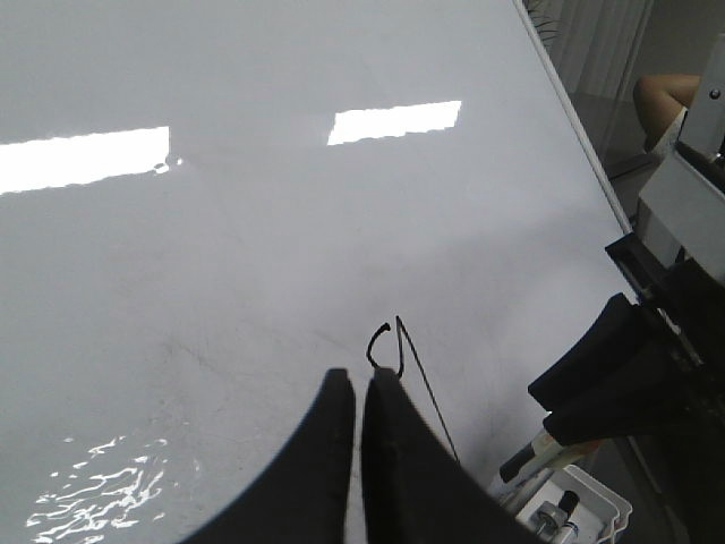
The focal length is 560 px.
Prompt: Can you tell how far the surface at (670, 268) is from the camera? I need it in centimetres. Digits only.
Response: 28.9

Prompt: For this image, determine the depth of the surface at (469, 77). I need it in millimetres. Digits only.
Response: 531

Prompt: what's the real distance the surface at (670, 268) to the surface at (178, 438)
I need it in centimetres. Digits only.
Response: 25.3

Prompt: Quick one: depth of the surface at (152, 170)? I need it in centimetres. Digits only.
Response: 28.1

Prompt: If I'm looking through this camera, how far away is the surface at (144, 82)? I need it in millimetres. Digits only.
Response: 295

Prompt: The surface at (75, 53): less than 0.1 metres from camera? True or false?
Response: false

